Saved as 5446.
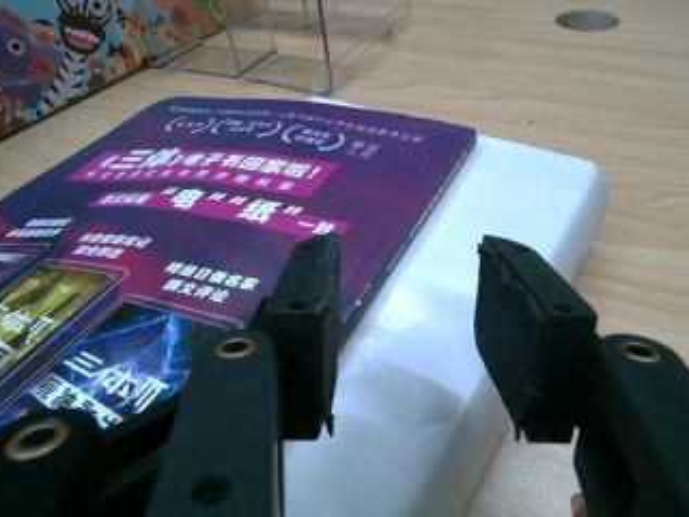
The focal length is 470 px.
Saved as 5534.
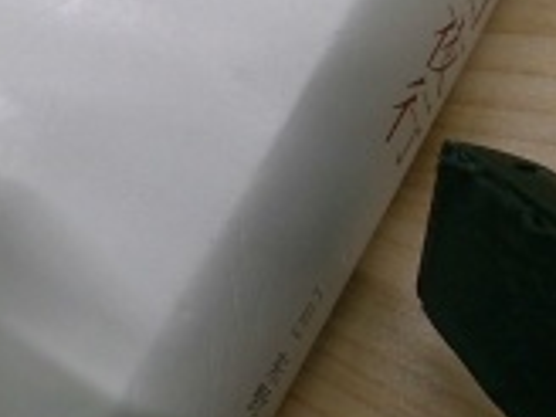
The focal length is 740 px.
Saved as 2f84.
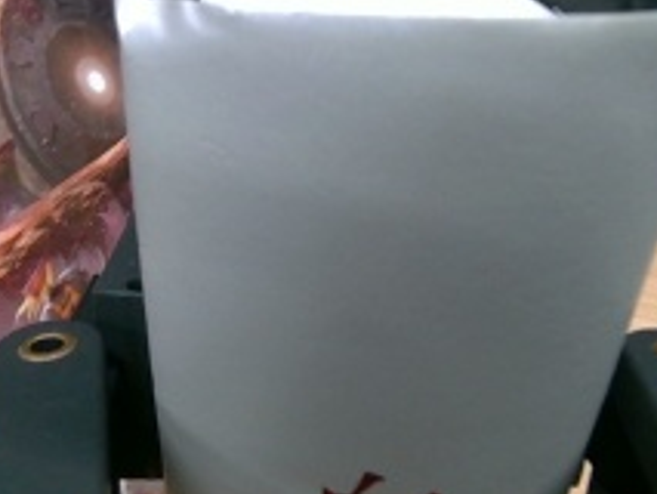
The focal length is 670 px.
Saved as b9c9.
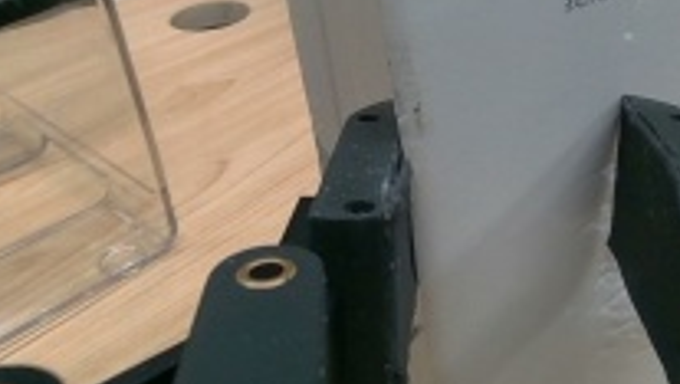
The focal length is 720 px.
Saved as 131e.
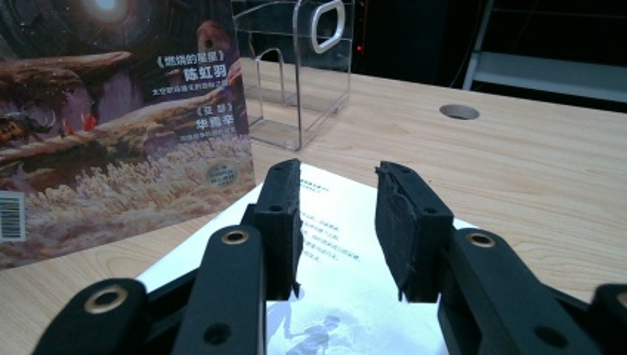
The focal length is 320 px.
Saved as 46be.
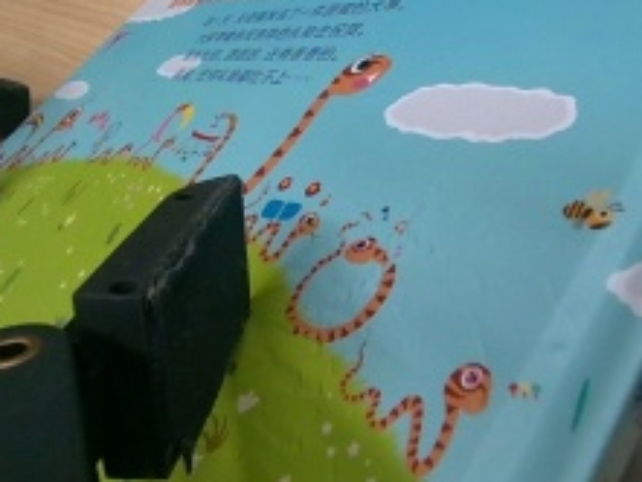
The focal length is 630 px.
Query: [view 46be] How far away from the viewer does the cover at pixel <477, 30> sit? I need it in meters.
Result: The cover at pixel <477, 30> sits about 0.116 m away.
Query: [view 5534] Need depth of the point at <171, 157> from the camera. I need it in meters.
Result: Estimated at 0.087 m.
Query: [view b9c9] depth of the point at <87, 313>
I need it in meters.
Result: Approximately 0.254 m.
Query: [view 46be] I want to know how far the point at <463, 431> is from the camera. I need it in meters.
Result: It's 0.067 m away.
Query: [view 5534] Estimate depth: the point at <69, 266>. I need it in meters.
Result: Approximately 0.085 m.
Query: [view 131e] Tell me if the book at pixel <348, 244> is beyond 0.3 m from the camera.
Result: no
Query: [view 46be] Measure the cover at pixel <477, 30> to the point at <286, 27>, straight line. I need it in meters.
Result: Best guess: 0.080 m.
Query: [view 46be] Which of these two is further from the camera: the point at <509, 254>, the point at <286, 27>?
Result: I think the point at <286, 27>.
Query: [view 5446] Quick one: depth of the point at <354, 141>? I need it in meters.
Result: 0.194 m.
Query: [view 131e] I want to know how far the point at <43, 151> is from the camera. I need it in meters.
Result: 0.198 m.
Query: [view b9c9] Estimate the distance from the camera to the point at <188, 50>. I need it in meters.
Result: Depth: 0.418 m.
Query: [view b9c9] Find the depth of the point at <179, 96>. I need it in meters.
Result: Estimated at 0.374 m.
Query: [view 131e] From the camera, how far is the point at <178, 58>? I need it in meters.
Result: About 0.201 m.
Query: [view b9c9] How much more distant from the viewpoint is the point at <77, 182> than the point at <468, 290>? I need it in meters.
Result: The point at <77, 182> is farther by 0.226 m.
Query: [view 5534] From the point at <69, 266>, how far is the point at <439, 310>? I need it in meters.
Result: 0.046 m
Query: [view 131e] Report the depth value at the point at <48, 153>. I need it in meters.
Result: It's 0.199 m away.
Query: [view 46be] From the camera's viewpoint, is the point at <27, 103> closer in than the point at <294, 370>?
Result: no
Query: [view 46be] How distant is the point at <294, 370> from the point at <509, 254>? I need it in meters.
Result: Somewhere around 0.033 m.
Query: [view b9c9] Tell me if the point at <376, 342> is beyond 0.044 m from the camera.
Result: yes
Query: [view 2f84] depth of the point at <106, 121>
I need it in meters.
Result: 0.271 m or so.
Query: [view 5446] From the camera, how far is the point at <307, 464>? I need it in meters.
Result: 0.111 m from the camera.
